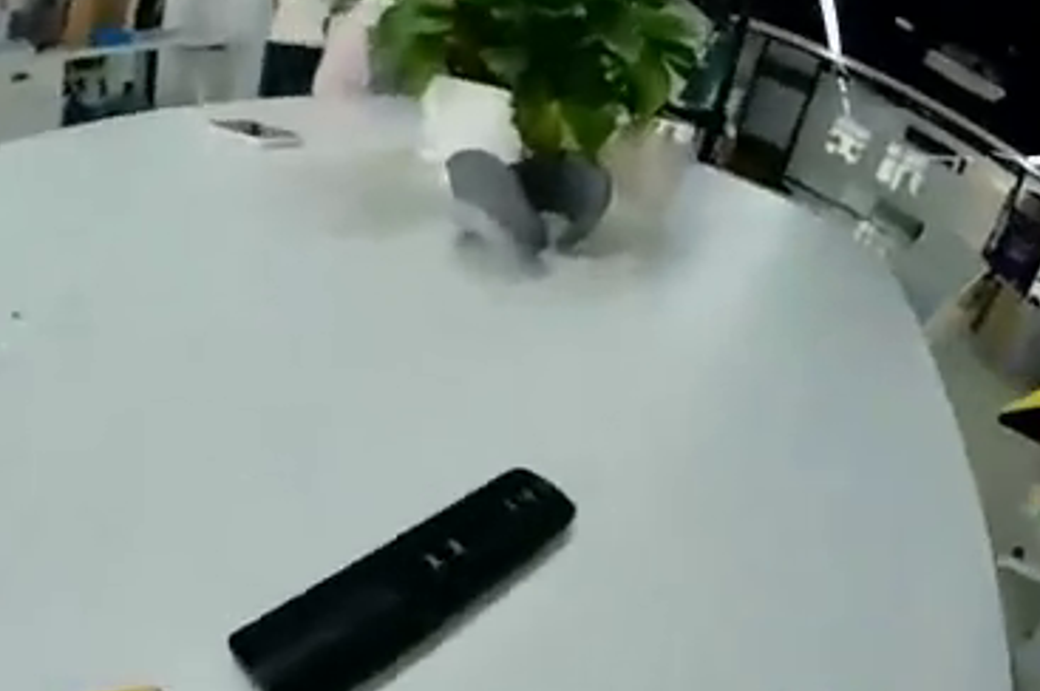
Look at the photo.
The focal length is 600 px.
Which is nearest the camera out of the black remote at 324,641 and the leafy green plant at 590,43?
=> the black remote
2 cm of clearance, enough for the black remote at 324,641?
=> no
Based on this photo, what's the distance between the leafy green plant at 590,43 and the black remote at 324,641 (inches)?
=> around 20.5 in
